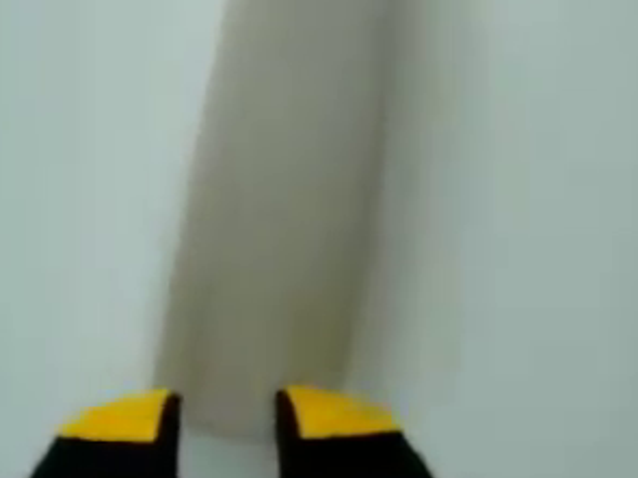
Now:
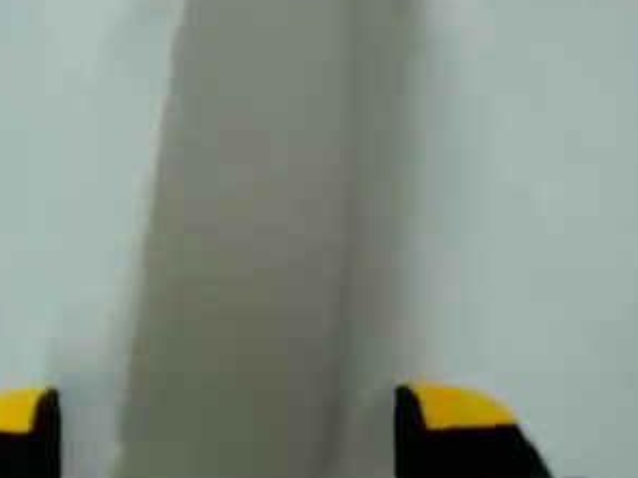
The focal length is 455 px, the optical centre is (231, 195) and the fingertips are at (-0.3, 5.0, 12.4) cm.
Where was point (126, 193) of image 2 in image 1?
[169, 166]
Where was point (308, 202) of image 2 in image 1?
[330, 183]
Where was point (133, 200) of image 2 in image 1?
[175, 173]
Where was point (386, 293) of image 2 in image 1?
[395, 279]
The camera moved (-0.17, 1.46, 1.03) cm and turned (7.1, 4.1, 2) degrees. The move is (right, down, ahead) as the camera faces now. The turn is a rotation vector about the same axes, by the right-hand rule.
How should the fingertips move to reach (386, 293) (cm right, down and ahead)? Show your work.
In image 1: (395, 279)
Lens distortion: small
With the camera's turn undone = (395, 279) rotated by (-7.1, -4.1, -2) degrees = (367, 331)
Shift in y = 331 - 293 = 38 px
Pixels from centre = 331 - 195 = 136 px
Depth = (focal length · move down - pixels from centre · move ahead) / shift = (455 · 1.46 - 136 · 1.03) / 38 = (664.3 - 140.08) / 38 = 524.22 / 38 = 13.8 cm
Right of the camera ≈ 5.0 cm
Down from the camera ≈ 3.1 cm
Offset = (right, down, depth) - fingertips = (5.0, 3.1, 13.8) - (-0.3, 5.0, 12.4) = (5.3, -1.9, 1.4) cm
Between the fingers? no
